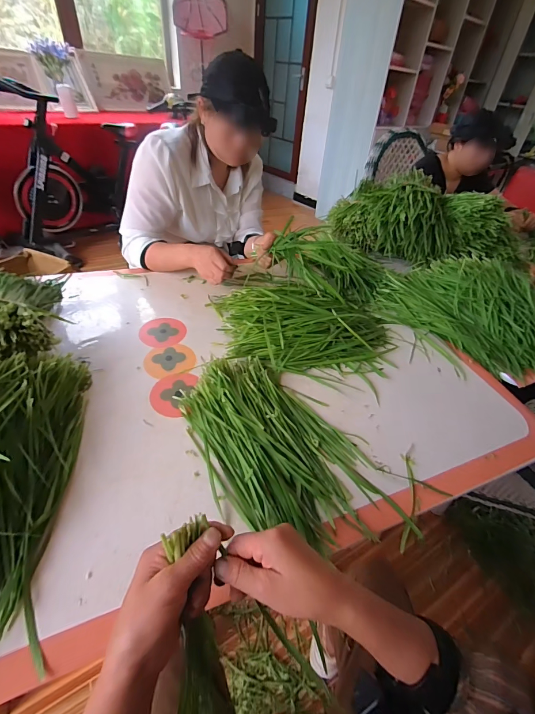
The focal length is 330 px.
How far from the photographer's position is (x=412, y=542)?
1122mm

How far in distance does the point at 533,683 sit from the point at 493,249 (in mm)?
1033

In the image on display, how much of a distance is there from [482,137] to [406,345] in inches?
44.26

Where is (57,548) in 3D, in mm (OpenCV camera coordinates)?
(-242, 218, 410)

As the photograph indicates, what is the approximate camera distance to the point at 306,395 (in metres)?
0.610

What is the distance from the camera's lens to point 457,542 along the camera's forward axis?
1122mm

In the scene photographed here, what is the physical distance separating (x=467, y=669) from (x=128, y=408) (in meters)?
0.514

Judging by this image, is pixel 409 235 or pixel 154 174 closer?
pixel 154 174

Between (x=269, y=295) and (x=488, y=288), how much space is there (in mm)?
534

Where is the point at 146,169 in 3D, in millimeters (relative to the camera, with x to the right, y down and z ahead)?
(-301, -472, 809)

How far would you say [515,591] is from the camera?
106.9 centimetres

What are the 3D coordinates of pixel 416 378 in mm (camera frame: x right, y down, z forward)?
(301, 39, 664)

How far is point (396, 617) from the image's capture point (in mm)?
322

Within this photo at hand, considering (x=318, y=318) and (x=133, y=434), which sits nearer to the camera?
(x=133, y=434)

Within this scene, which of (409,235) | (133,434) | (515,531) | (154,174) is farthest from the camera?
(515,531)

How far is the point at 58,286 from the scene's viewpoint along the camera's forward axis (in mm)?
796

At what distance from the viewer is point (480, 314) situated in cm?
74.8

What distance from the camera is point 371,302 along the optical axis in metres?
0.827

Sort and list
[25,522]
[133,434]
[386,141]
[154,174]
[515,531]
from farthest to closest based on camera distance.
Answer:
[386,141], [515,531], [154,174], [133,434], [25,522]

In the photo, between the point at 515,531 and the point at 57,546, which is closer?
the point at 57,546

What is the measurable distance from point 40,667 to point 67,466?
201 mm

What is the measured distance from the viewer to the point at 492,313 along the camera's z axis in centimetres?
73.8

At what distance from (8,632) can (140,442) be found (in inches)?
8.86
